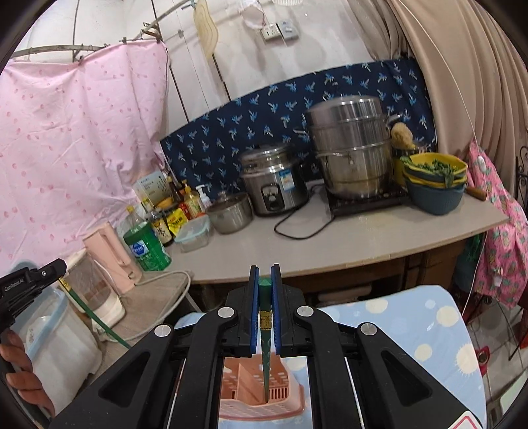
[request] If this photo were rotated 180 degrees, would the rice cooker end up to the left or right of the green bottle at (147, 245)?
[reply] left
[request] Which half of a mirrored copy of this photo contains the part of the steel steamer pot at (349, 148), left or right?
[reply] left
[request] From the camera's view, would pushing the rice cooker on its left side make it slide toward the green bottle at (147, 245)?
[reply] no
